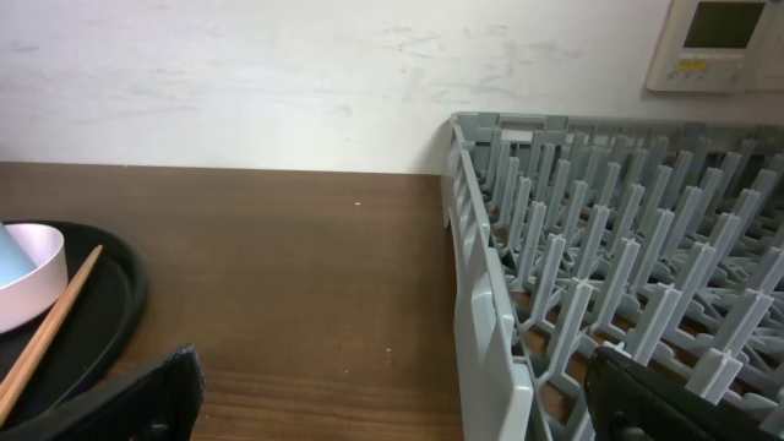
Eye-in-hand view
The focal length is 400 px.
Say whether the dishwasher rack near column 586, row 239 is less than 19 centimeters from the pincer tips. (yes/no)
no
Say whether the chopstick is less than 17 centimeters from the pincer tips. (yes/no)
no
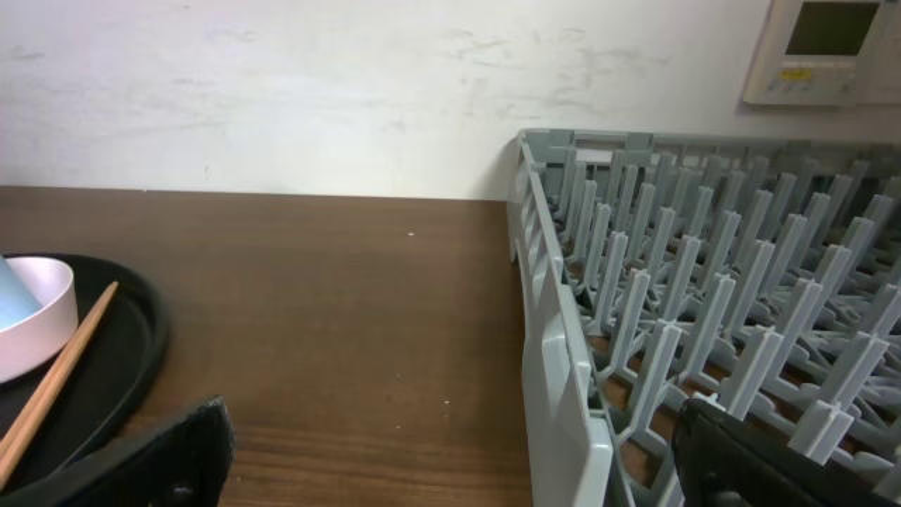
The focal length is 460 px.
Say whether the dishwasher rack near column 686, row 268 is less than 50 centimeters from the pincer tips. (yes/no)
yes
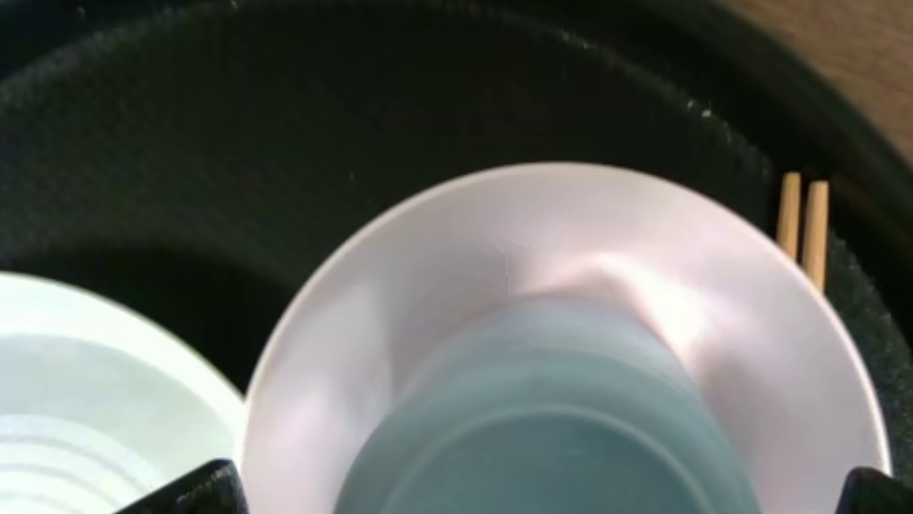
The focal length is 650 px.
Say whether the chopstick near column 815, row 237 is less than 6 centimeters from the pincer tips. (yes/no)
no
